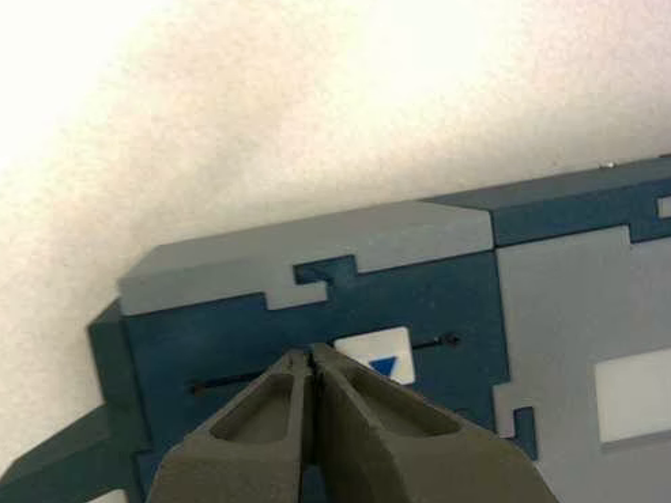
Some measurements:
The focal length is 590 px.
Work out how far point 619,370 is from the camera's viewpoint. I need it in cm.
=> It's roughly 17.1 centimetres from the lens.
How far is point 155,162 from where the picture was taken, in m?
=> Maybe 0.174 metres.
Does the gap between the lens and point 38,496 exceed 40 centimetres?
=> no
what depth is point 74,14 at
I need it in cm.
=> Estimated at 16.7 centimetres.
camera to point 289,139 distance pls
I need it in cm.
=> Around 17.9 centimetres.
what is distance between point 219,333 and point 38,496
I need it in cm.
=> About 6.7 centimetres apart.
